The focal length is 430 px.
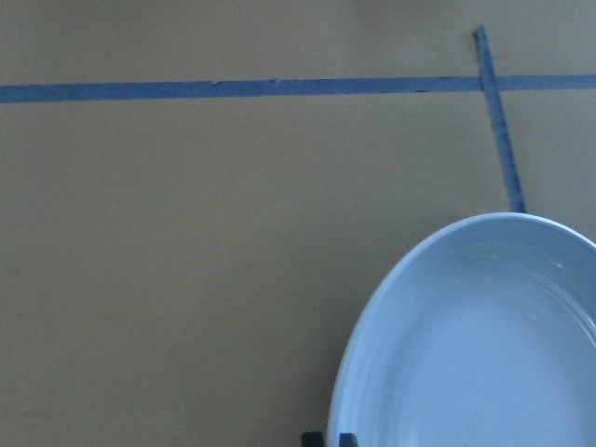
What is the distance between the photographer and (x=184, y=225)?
0.23 m

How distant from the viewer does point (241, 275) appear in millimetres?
231

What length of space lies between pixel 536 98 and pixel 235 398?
0.27m

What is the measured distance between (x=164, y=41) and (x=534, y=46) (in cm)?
25.2

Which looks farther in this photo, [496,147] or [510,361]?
[496,147]

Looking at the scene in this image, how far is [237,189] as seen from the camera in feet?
0.80

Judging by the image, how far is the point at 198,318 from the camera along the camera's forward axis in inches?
8.74

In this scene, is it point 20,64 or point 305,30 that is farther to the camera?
point 305,30

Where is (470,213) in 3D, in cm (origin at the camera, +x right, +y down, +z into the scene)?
(10.5, -0.8, 26.4)

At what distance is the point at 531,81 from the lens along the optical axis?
0.978ft

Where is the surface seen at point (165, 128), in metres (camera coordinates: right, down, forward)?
(-0.075, -0.054, 0.243)

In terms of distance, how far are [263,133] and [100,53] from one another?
102 mm

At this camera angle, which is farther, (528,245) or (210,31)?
(210,31)

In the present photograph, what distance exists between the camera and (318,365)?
0.22 meters

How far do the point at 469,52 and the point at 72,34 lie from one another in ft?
0.82

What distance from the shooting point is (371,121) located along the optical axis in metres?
0.27

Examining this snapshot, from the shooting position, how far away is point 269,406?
215 millimetres

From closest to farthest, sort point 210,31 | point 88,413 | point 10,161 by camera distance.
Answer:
point 88,413, point 10,161, point 210,31

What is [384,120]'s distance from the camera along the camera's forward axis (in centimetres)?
27.1

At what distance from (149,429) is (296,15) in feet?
0.83

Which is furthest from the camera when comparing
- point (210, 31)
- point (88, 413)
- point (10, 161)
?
point (210, 31)

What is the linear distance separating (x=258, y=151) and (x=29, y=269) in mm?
133

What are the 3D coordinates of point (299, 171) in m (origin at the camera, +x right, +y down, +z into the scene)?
(0.001, -0.032, 0.254)
